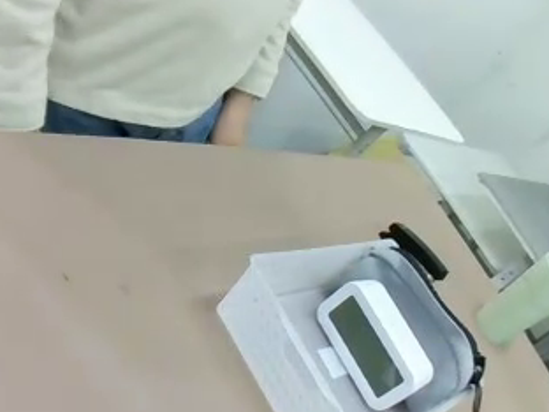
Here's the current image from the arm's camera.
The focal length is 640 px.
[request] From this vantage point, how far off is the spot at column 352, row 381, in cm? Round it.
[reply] Roughly 68cm
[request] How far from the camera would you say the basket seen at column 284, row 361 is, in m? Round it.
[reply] Roughly 0.56m
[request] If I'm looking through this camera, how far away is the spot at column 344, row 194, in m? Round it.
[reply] Roughly 0.96m
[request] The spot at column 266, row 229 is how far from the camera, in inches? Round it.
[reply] Roughly 30in
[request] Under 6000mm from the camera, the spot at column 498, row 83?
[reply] Yes
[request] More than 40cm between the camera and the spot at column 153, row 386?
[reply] Yes
